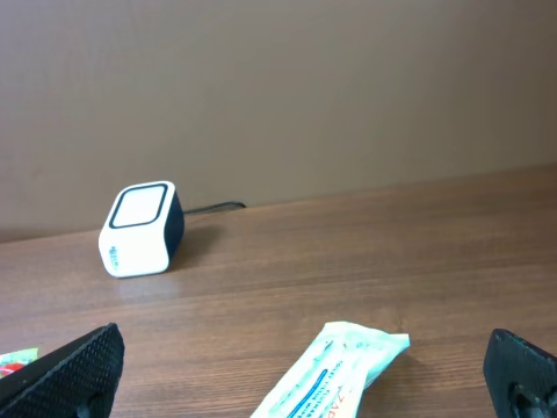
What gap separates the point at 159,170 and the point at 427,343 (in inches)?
19.21

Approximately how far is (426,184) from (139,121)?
0.465 metres

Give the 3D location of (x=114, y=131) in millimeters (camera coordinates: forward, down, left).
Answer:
(608, -121, 256)

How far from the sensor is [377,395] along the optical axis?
277 millimetres

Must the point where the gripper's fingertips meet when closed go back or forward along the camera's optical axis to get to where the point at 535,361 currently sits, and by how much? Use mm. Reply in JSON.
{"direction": "back", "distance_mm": 23}

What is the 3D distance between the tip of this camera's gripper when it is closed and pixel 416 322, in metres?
0.278

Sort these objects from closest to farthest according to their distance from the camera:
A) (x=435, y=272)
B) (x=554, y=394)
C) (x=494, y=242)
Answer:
(x=554, y=394) → (x=435, y=272) → (x=494, y=242)

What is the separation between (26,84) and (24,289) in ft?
0.991

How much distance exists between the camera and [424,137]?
0.573 meters

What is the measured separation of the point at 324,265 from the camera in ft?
1.471

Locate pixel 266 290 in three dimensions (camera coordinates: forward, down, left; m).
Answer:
(0.425, 0.092, 0.013)

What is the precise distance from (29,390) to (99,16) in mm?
588

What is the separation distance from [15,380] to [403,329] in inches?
12.49

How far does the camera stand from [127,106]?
1.928 feet

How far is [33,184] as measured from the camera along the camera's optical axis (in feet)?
2.173

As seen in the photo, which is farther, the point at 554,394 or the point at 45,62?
the point at 45,62

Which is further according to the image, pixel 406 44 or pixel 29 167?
pixel 29 167

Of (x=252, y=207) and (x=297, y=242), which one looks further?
(x=252, y=207)

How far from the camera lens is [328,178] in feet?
2.019

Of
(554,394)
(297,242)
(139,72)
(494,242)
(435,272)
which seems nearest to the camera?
(554,394)

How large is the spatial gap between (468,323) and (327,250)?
19.3 cm

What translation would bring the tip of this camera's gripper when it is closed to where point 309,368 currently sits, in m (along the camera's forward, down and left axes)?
(0.195, 0.089, -0.018)

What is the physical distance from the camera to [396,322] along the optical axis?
34.1 centimetres

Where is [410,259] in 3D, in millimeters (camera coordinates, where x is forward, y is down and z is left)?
(424, 58, -152)

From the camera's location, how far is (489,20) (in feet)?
1.615

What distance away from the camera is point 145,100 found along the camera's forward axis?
0.581 m

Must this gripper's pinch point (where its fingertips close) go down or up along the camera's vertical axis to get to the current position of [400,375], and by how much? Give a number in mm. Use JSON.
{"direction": "down", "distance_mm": 96}
